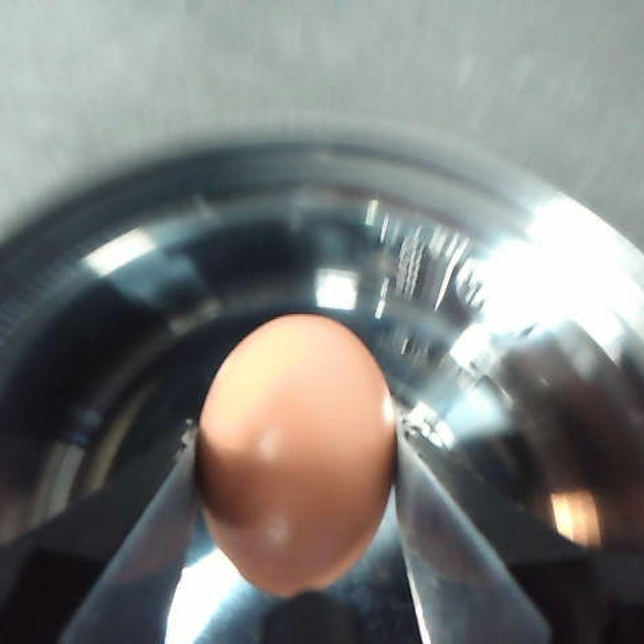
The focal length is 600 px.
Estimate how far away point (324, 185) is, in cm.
17.6
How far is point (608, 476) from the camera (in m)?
0.168
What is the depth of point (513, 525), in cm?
9.0
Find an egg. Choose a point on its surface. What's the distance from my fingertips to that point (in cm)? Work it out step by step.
Where the fingertips would meet: at (304, 436), depth ≈ 13.4 cm
Egg: at (298, 415), depth ≈ 11.3 cm
Forward = object depth − fingertip depth = 11.3 − 13.4 = -2.1 cm
Right of the fingertips ≈ -0.1 cm
Down from the fingertips ≈ -0.8 cm
Distance = √(forward² + right² + down²) = √((-2.1)² + (-0.1)² + (-0.8)²) = 2.2 cm
